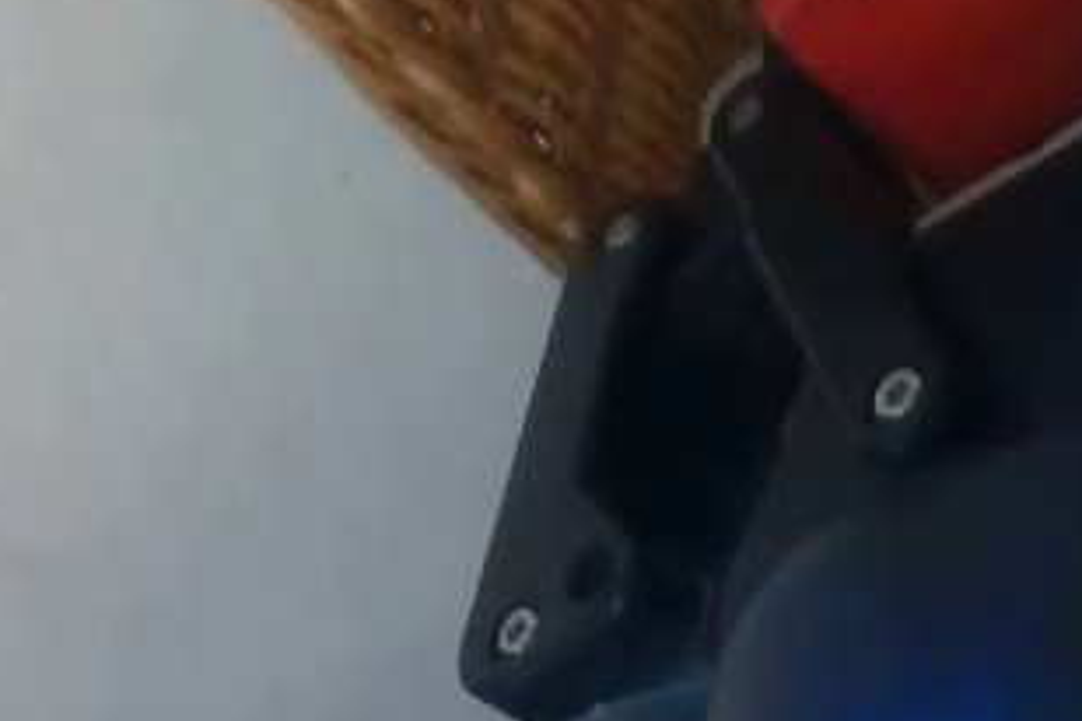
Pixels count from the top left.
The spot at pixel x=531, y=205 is 0.066 m above the table.
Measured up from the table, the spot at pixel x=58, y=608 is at 0.000 m.
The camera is 0.296 m above the table.
